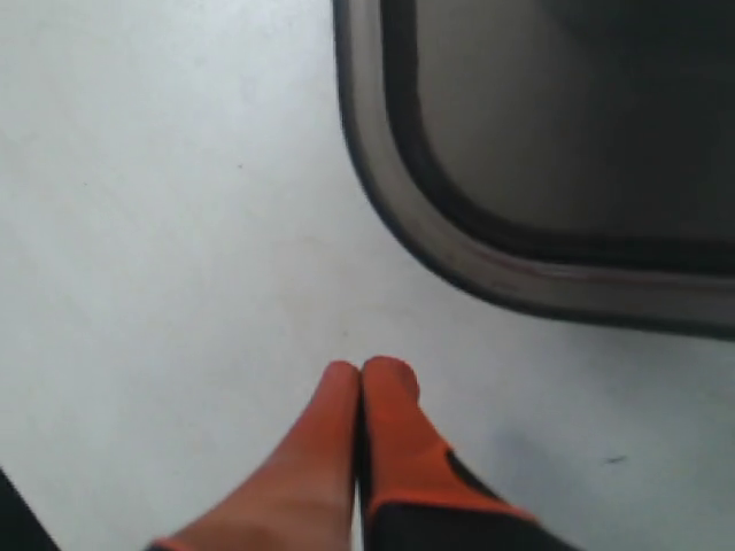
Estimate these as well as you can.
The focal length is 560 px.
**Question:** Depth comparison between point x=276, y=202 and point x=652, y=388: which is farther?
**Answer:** point x=276, y=202

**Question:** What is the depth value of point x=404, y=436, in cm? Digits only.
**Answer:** 8.6

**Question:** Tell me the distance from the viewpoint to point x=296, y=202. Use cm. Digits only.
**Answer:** 17.5

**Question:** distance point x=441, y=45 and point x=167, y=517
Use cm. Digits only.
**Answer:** 17.4

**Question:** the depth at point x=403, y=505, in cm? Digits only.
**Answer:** 6.8

